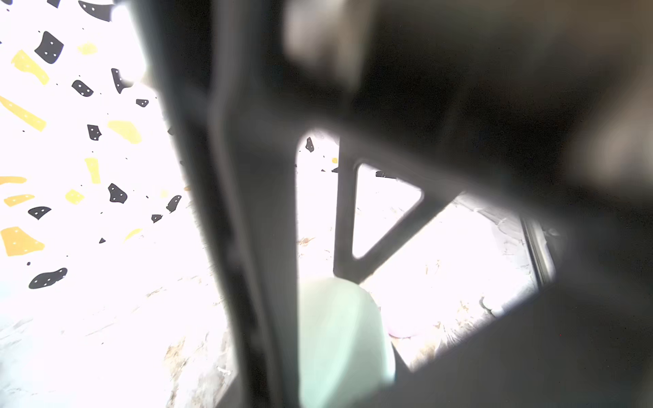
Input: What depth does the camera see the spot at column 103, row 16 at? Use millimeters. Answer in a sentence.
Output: Measured from the camera, the spot at column 103, row 16 is 424 millimeters away.
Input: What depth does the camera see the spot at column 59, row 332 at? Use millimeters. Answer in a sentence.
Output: Measured from the camera, the spot at column 59, row 332 is 319 millimeters away.
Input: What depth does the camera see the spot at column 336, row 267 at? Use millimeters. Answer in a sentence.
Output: Measured from the camera, the spot at column 336, row 267 is 128 millimeters away.
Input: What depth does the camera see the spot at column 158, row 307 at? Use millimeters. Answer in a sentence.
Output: Measured from the camera, the spot at column 158, row 307 is 332 millimeters away.
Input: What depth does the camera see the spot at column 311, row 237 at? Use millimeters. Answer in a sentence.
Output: Measured from the camera, the spot at column 311, row 237 is 422 millimeters away.
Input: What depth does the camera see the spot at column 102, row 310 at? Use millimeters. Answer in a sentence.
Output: Measured from the camera, the spot at column 102, row 310 is 339 millimeters away.
